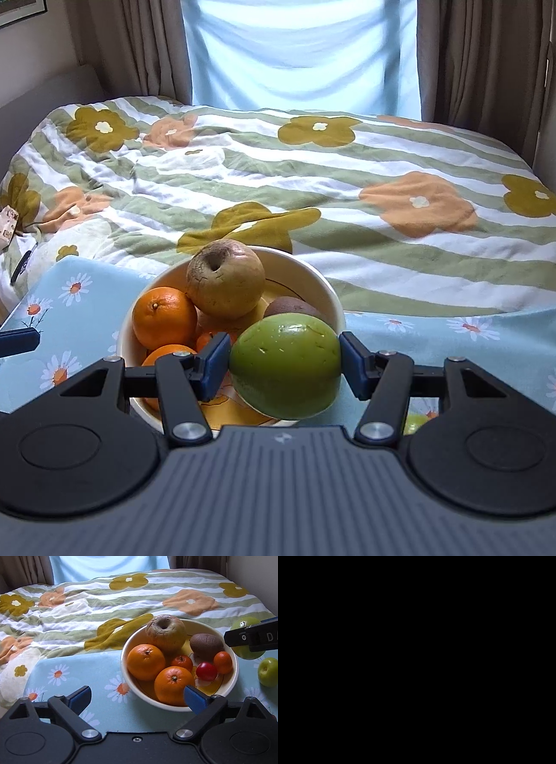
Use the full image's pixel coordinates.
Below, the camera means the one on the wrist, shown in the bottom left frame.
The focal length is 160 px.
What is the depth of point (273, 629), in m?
0.08
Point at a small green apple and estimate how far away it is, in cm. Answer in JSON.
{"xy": [270, 672], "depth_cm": 19.7}
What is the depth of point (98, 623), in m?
0.74
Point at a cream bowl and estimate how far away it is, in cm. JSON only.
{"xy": [232, 672], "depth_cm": 21.9}
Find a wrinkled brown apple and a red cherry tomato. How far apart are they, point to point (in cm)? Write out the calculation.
Wrinkled brown apple: at (165, 633), depth ≈ 25.3 cm
Red cherry tomato: at (206, 671), depth ≈ 23.3 cm
Gap across the image ≈ 8.6 cm
Depth gap = 25.3 - 23.3 = 2.0 cm
Distance = sqrt(gap across the image^2 + depth gap^2) = sqrt(8.6^2 + 2.0^2) = 8.8 cm
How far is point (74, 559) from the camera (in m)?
1.24
